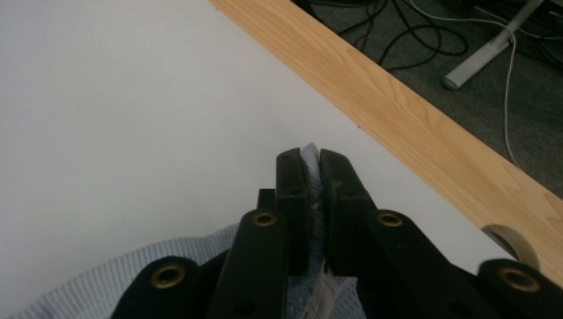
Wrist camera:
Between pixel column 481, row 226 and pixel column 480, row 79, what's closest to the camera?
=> Pixel column 481, row 226
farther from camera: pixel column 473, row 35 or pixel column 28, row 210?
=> Pixel column 473, row 35
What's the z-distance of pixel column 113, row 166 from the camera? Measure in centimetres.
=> Roughly 21.4 centimetres
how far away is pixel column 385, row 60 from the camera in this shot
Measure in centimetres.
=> Roughly 119.9 centimetres
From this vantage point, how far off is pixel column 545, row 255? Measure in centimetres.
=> Roughly 22.8 centimetres
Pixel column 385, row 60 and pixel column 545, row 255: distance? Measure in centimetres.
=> Roughly 111.0 centimetres
